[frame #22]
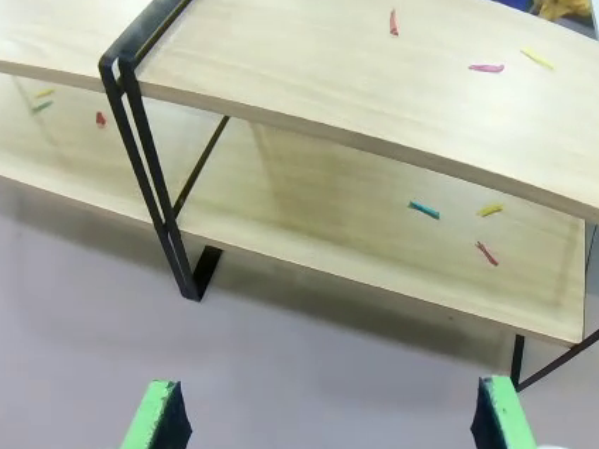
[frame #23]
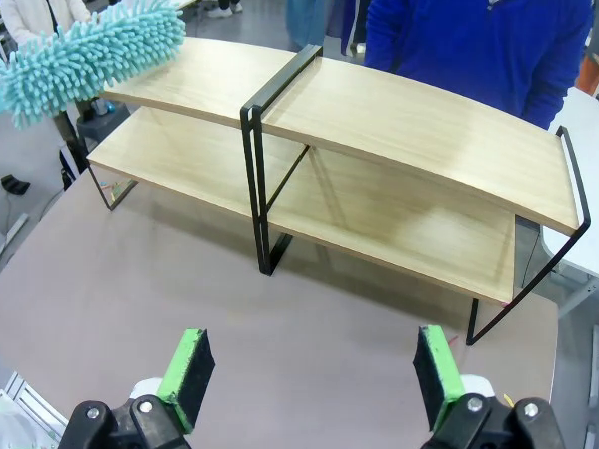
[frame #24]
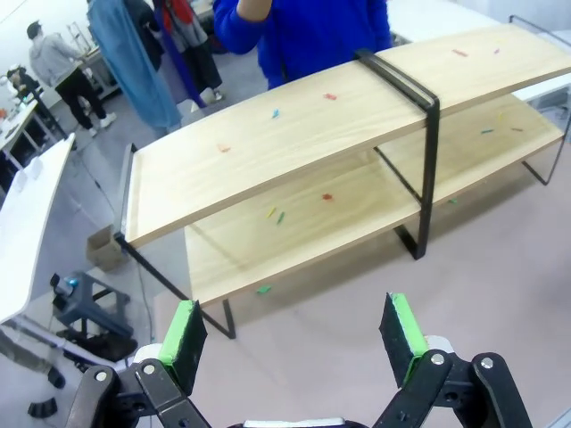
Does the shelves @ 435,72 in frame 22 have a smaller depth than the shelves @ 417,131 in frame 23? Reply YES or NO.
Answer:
YES.
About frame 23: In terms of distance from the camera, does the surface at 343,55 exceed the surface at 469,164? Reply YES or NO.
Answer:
YES.
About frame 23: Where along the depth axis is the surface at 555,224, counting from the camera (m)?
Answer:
0.328 meters.
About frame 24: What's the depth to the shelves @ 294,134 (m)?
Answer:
0.396 meters.
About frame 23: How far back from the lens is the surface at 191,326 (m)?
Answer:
0.602 meters.
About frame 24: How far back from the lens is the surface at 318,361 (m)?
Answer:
0.546 meters.
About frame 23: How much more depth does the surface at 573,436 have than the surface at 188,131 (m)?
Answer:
0.378 meters.
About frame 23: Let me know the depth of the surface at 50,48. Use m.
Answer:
0.323 meters.
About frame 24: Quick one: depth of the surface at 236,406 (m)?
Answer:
0.528 meters.
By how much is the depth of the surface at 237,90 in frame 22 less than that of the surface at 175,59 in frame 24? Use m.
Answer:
2.128 meters.
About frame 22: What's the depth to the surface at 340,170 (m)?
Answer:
0.501 meters.
